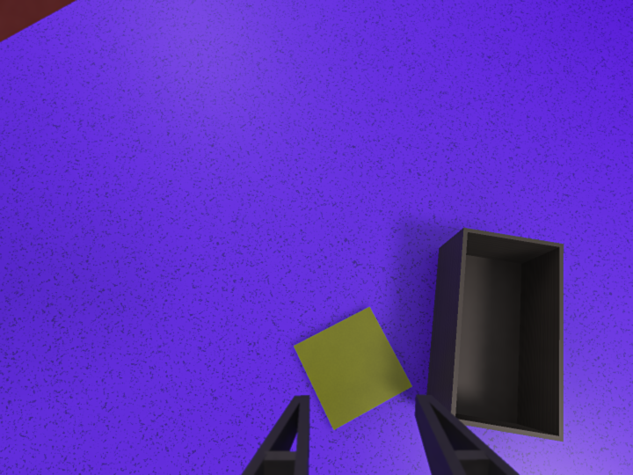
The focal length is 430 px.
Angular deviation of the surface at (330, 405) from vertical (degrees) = 90
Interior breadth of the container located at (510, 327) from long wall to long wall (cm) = 5.2
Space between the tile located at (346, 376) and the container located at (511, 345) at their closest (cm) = 1.0
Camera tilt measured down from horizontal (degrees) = 74
